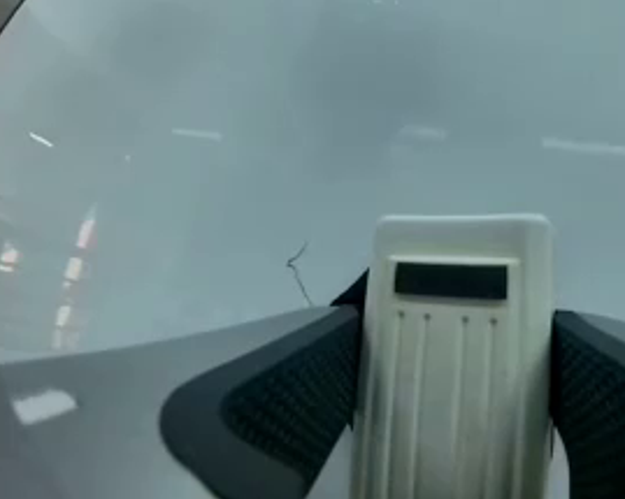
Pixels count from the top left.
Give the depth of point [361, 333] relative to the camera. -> 11 cm
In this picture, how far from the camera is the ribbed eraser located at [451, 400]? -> 9 cm
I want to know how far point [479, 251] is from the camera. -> 9 cm
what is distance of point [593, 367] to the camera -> 6 cm
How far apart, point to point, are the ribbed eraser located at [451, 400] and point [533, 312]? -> 3 cm
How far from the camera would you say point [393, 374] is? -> 10 cm
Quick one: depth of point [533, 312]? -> 8 cm
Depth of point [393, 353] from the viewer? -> 10 cm
